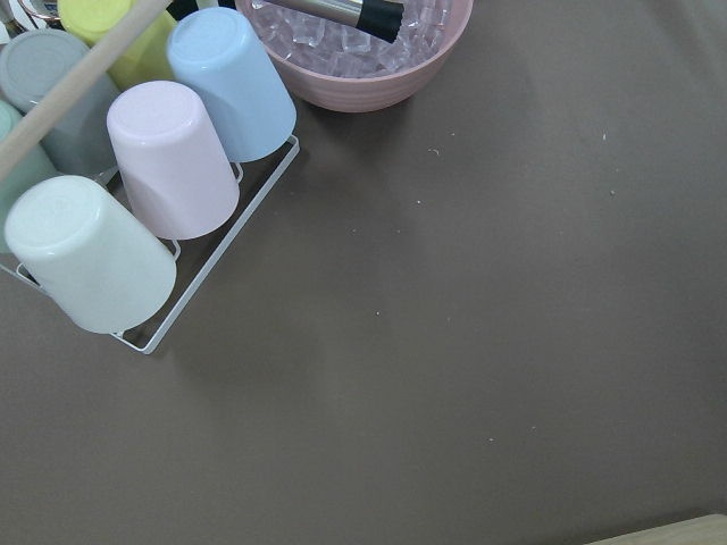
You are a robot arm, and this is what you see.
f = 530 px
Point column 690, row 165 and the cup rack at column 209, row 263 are 45.5 cm apart.
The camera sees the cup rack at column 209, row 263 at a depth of 44.4 cm.
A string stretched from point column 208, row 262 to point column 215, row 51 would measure 17.5 cm.
